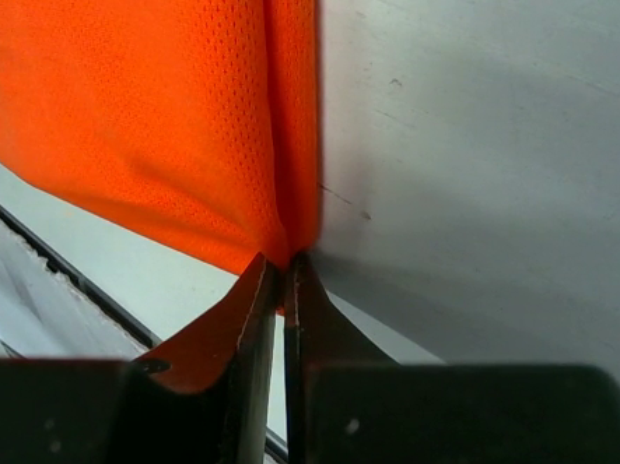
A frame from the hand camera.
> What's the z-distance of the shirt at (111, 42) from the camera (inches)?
4.8
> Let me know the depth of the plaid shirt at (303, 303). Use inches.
can't see any plaid shirt
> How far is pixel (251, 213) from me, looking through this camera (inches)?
5.0
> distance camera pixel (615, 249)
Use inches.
3.4
